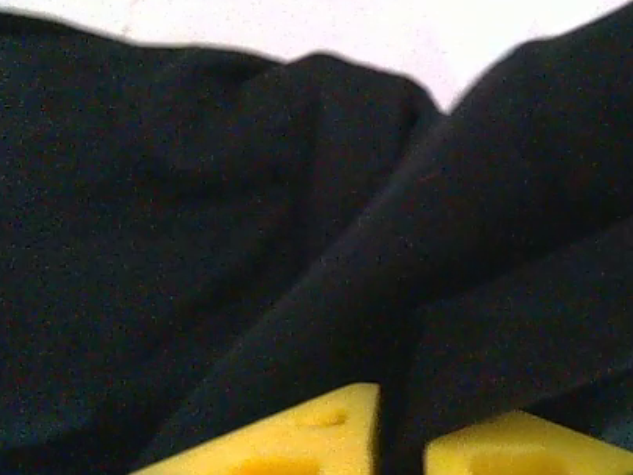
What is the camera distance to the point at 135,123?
0.244 meters

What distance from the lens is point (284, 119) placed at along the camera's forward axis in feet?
0.832

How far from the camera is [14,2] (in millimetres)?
282

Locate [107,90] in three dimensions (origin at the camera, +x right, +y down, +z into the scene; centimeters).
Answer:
(-8.3, -5.9, 25.2)

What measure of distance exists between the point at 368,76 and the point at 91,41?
12.0 cm

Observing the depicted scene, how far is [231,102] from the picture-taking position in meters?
0.258

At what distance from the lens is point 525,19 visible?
0.460 meters

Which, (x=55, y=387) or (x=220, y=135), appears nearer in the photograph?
(x=55, y=387)

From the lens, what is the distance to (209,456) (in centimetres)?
7.4

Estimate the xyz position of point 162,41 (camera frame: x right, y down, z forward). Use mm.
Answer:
(-75, -96, 306)

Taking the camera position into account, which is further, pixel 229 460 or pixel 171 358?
pixel 171 358

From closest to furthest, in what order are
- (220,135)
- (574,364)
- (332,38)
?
(574,364)
(220,135)
(332,38)

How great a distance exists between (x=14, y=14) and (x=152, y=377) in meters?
0.157

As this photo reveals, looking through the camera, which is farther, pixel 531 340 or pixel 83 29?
pixel 83 29

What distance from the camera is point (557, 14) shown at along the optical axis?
0.485m

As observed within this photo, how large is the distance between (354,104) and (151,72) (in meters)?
0.086

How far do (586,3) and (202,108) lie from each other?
0.422m

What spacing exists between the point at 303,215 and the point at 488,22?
276 mm

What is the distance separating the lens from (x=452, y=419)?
0.075 meters

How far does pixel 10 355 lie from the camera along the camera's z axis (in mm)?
200

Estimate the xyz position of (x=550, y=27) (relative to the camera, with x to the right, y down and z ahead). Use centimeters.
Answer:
(19.0, -17.1, 47.2)

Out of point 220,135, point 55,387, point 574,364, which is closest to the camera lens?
point 574,364

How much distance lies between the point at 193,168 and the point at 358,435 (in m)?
0.179
